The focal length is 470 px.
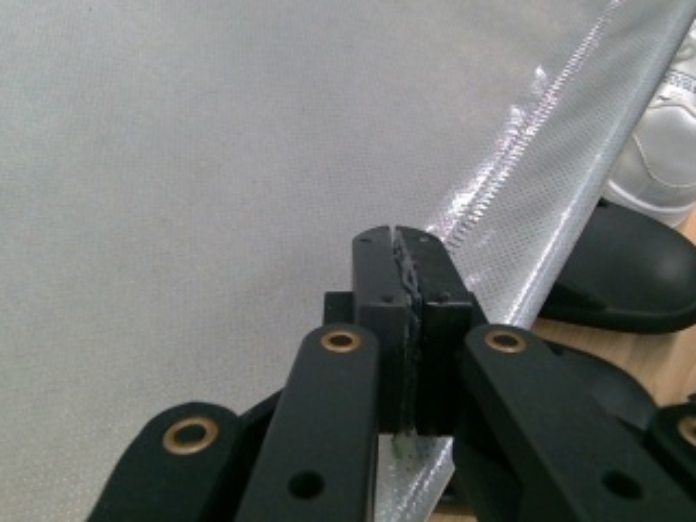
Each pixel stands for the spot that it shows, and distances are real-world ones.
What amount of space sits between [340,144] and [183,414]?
0.434 ft

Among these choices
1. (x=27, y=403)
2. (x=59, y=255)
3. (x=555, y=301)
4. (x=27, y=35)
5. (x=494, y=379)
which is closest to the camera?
(x=494, y=379)

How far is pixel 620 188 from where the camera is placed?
318mm

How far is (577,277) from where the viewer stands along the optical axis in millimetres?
288

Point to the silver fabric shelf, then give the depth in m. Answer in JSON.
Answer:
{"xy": [155, 218], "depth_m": 0.162}

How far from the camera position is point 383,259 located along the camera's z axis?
99mm

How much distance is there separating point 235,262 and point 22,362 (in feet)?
0.22

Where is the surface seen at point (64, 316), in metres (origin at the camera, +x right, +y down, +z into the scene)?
(-0.085, 0.017, 0.141)

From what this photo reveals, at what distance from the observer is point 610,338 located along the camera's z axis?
12.43 inches

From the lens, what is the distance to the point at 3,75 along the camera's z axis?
177mm

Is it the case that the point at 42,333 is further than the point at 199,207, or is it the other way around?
the point at 199,207

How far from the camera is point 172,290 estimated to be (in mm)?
150

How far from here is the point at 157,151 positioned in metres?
0.17

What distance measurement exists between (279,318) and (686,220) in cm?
36.0

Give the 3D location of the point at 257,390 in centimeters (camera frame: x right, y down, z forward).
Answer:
(-2.5, 3.7, 13.4)

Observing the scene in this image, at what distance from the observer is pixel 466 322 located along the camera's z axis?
82 millimetres

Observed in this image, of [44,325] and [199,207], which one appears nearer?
[44,325]

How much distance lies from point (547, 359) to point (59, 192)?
0.16m
